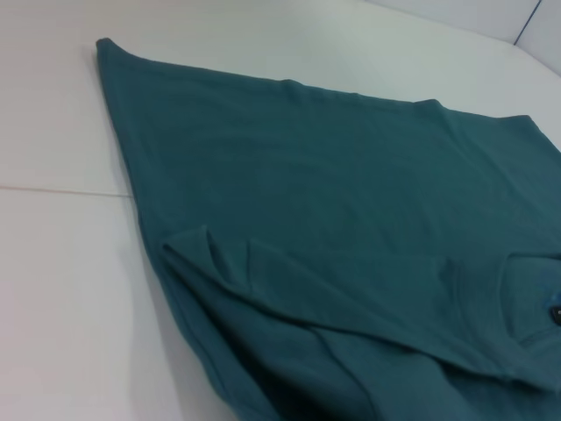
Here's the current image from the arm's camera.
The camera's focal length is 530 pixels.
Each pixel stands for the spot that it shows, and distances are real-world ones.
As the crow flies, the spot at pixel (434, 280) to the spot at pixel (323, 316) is 10.2 centimetres.
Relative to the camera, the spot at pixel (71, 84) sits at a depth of 39.5 centimetres.
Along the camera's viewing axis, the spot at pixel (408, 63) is 73.7 centimetres out.
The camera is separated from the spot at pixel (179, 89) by 44.1 centimetres.
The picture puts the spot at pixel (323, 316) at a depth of 28.9 centimetres.
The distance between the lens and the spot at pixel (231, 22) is 62.1 centimetres.
